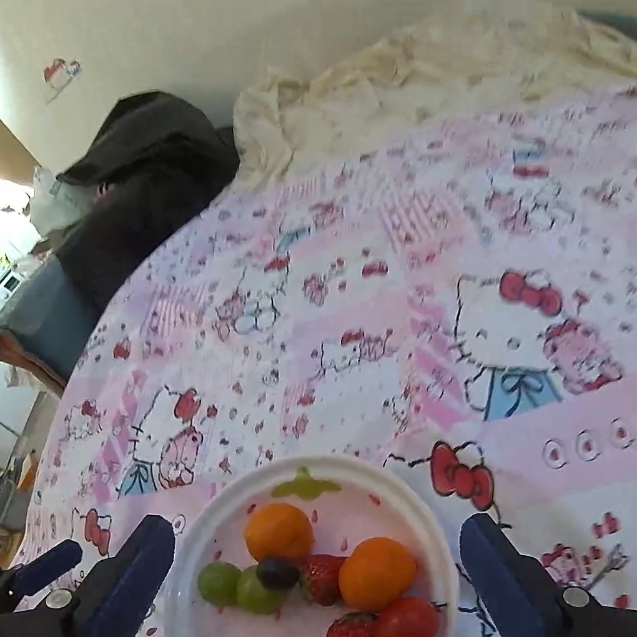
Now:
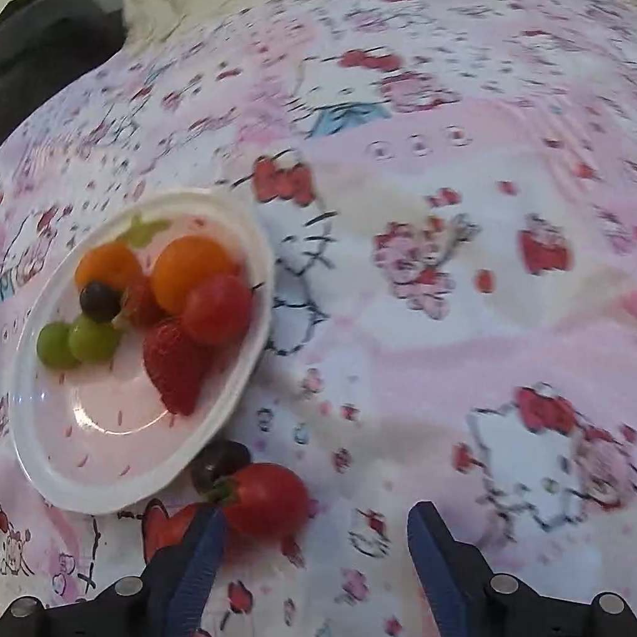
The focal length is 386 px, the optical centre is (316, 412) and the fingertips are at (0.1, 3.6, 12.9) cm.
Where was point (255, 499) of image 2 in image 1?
out of view
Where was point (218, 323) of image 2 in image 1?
out of view
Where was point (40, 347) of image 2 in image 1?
[203, 584]
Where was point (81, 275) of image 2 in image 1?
[255, 540]
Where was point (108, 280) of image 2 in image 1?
[285, 554]
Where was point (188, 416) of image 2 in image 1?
out of view
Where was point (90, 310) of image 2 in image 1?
[266, 580]
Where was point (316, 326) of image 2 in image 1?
out of view
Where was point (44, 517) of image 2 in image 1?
out of view
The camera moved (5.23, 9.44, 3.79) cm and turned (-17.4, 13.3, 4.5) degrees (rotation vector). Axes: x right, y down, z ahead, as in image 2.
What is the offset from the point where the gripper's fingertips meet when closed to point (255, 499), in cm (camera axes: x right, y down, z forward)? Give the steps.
In image 1: out of view, so can't triangulate
Depth ≈ 13.2 cm
Right of the camera = (x − centre x) × depth ÷ focal length = (255 − 316) × 13.2 ÷ 386 = -2.1 cm
Down from the camera = (y − centre y) × depth ÷ focal length = (499 − 412) × 13.2 ÷ 386 = 3.0 cm
Offset = (right, down, depth) − fingertips = (-2.1, 3.0, 13.2) − (0.1, 3.6, 12.9) = (-2.2, -0.6, 0.3) cm
Would the fingertips close on that exact spot? maybe
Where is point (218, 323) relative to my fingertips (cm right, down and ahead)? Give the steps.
In image 1: out of view, so can't triangulate
Depth ≈ 15.4 cm
Right of the camera ≈ -4.1 cm
Down from the camera ≈ -3.7 cm
Offset = (right, down, depth) − fingertips = (-4.1, -3.7, 15.4) − (0.1, 3.6, 12.9) = (-4.2, -7.3, 2.5) cm
Would the fingertips close on that exact spot? no
